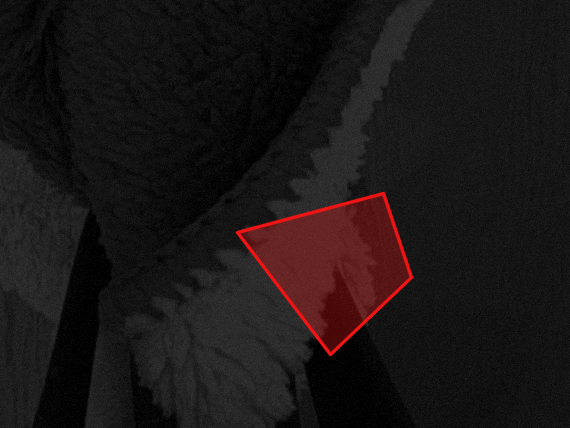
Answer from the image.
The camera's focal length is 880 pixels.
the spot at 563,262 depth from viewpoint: 53.6 centimetres.
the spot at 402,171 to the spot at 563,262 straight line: 11.1 centimetres.
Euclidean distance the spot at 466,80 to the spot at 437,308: 13.2 centimetres.
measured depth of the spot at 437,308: 53.4 centimetres.
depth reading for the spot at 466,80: 48.6 centimetres.
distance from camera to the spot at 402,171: 50.0 centimetres.
